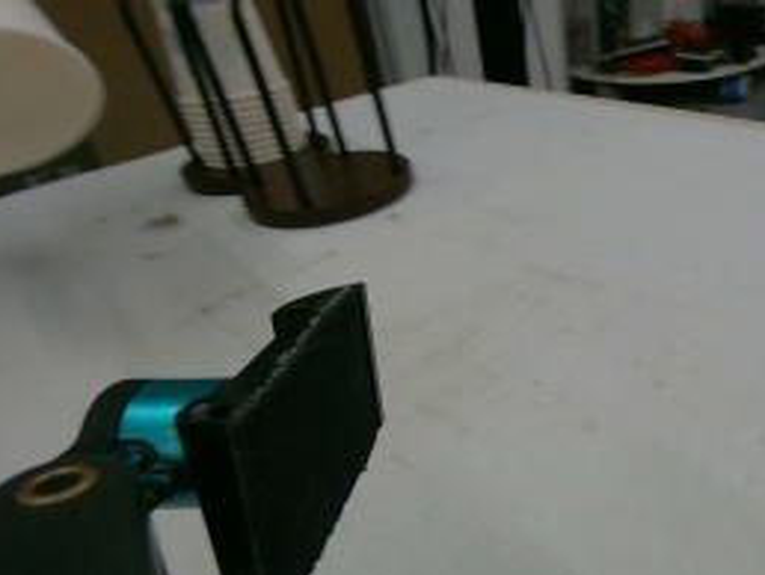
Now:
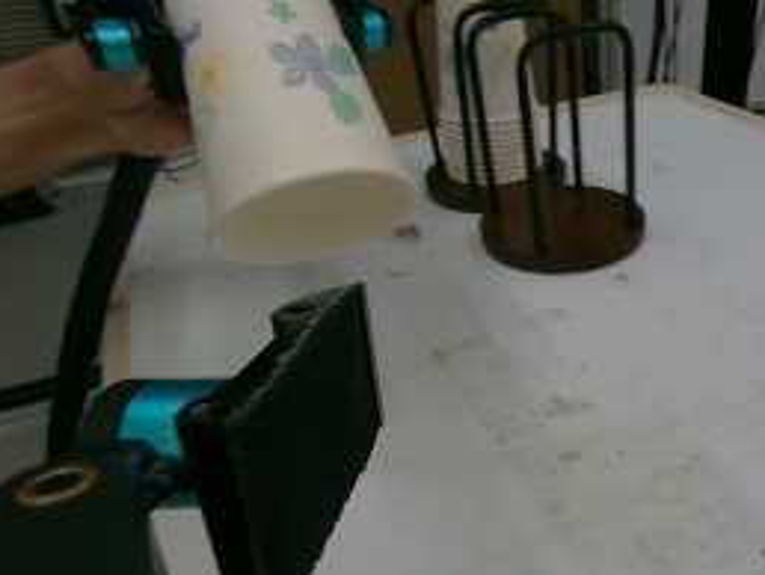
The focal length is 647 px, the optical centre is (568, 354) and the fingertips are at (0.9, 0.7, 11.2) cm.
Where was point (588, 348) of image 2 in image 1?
[365, 273]
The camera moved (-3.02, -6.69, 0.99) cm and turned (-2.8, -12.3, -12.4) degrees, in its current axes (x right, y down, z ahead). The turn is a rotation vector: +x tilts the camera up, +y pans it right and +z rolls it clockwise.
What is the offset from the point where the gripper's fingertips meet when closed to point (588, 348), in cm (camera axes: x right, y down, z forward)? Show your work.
Match in image 1: (365, 273)
Lens distortion: small
Corrected for the turn = (365, 273) rotated by (2.8, 12.3, 12.4) degrees = (532, 219)
Shift in y = 219 - 348 = -129 px
Pixels from centre = 219 - 354 = -135 px
Depth = (focal length * move down - pixels from centre * move ahead) / shift = (647 * (-6.69) - (-135) * 0.99) / (-129) = (-4328.43 - (-133.65)) / (-129) = -4194.78 / (-129) = 32.5 cm
Right of the camera = (x - centre x) * depth / focal length = (588 - 568) * 32.5 / 647 = 1.0 cm
Down from the camera = (y - centre y) * depth / focal length = (348 - 354) * 32.5 / 647 = -0.3 cm
Offset = (right, down, depth) - fingertips = (1.0, -0.3, 32.5) - (0.9, 0.7, 11.2) = (0.1, -1.0, 21.3) cm
Between the fingers? no
